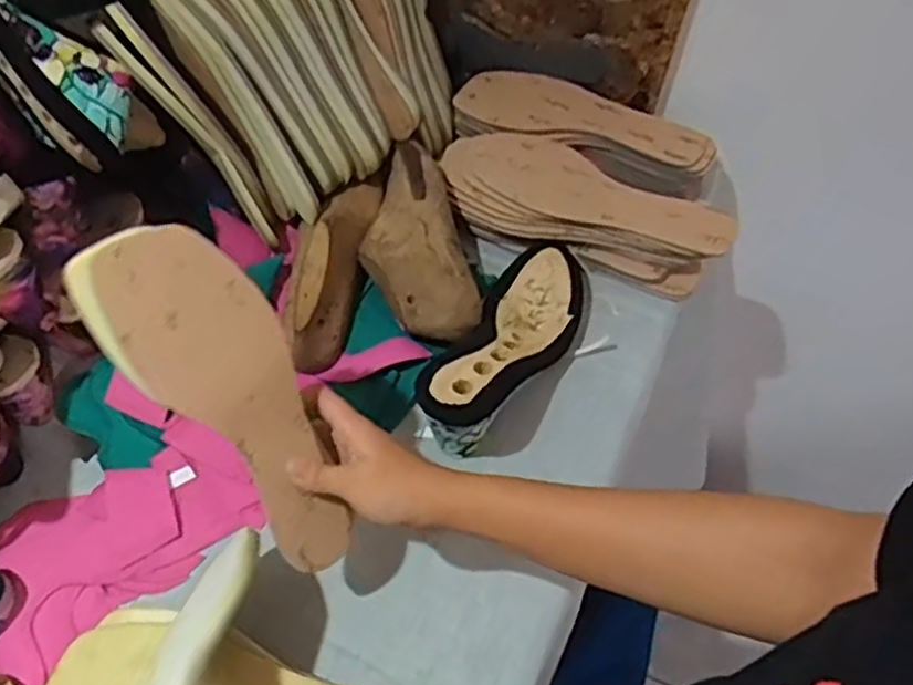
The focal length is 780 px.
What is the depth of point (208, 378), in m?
0.471
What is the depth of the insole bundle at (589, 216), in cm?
73.9
